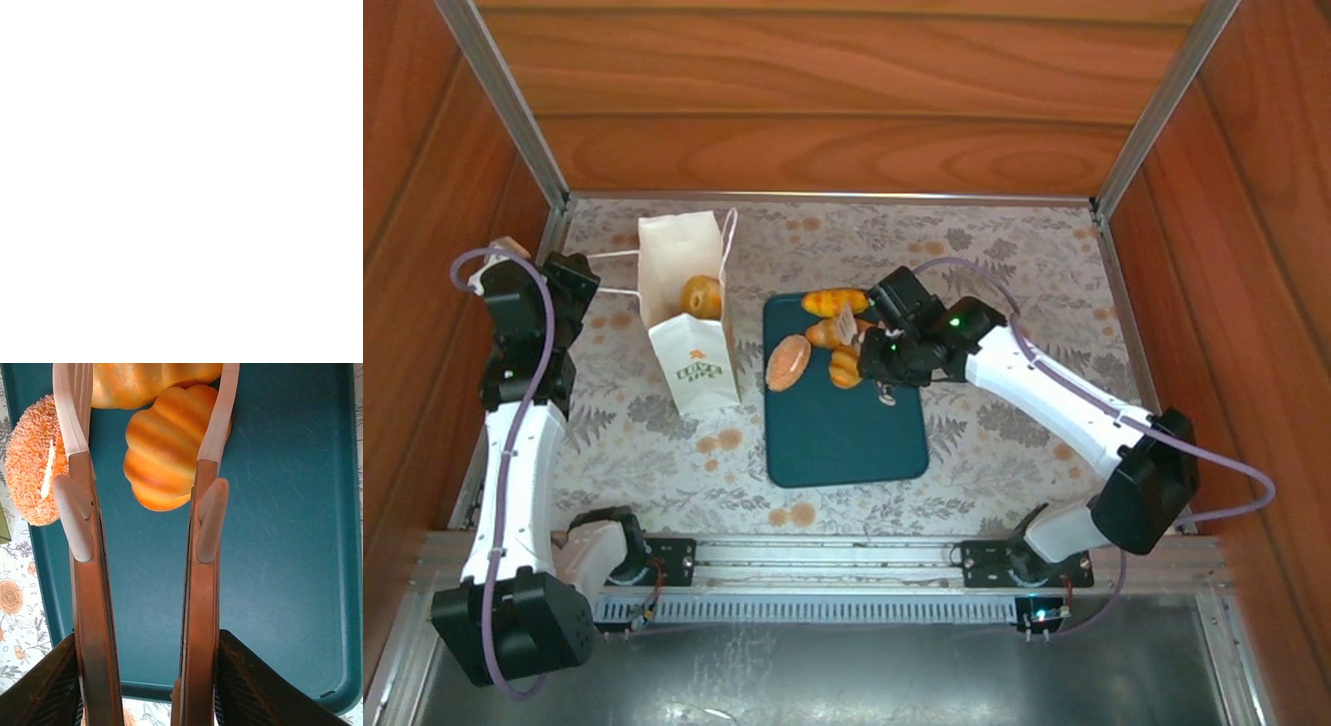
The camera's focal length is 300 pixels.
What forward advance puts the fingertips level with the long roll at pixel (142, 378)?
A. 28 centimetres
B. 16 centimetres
B.
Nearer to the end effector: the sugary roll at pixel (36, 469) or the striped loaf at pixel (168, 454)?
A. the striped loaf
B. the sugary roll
A.
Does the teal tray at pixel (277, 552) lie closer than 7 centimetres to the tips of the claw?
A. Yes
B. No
B.
